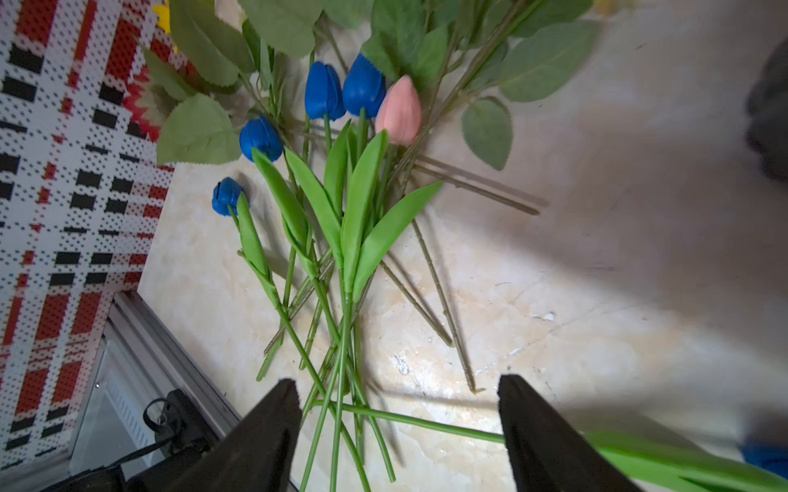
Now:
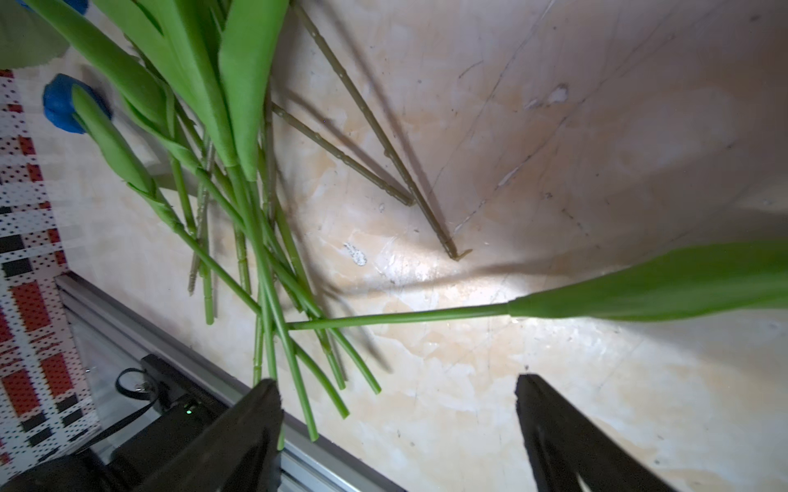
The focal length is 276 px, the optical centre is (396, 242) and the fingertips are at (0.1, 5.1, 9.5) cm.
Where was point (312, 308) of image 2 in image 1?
[360, 396]
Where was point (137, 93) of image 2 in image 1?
[296, 223]
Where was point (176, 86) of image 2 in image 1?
[327, 233]
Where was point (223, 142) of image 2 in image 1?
[349, 279]
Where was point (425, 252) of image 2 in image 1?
[453, 380]
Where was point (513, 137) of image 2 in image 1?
[521, 330]
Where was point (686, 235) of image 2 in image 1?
[614, 422]
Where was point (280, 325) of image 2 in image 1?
[332, 402]
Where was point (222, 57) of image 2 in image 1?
[368, 238]
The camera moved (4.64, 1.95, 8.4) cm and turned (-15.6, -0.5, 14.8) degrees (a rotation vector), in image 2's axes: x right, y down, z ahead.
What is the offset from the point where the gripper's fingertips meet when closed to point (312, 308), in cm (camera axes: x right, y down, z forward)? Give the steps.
Same point in image 1: (360, 396)
Lens distortion: small
With the camera's turn undone = (360, 396) rotated by (15.6, 0.5, -14.8) degrees = (393, 312)
Shift in x = 393 - 312 = 81 px
Pixels from centre = 393 - 396 = -3 px
Depth = (focal length * move right - pixels from centre * move ahead) / shift = (276 * 4.64 - (-3) * 8.4) / 81 = (1280.64 - (-25.2)) / 81 = 1305.84 / 81 = 16.1 cm
Right of the camera ~ -5.0 cm
Down from the camera ~ 3.6 cm
Offset = (right, down, depth) - fingertips = (-5.0, 3.6, 16.1) - (0.1, 5.1, 9.5) = (-5.1, -1.5, 6.6) cm
Would the fingertips close on that exact spot? no
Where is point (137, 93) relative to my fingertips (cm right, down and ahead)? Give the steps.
Same point in image 1: (296, 223)
Lens distortion: small
With the camera's turn undone = (296, 223) rotated by (15.6, 0.5, -14.8) degrees = (283, 173)
Shift in x = 283 - 137 = 146 px
Pixels from centre = 283 - 396 = -113 px
Depth = (focal length * move right - pixels from centre * move ahead) / shift = (276 * 4.64 - (-113) * 8.4) / 146 = (1280.64 - (-949.2)) / 146 = 2229.84 / 146 = 15.3 cm
Right of the camera ~ -14.4 cm
Down from the camera ~ -7.7 cm
Offset = (right, down, depth) - fingertips = (-14.4, -7.7, 15.3) - (0.1, 5.1, 9.5) = (-14.5, -12.8, 5.8) cm
Would the fingertips close on that exact spot? no
